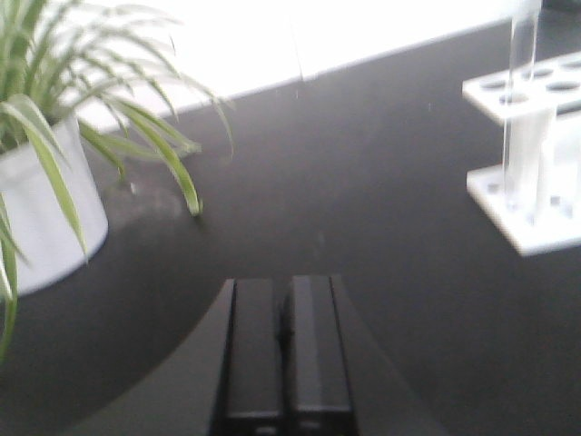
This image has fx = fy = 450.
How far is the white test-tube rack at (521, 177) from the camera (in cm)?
32.1
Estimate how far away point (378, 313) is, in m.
0.309
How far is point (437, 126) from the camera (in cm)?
52.6
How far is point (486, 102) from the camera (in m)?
0.334
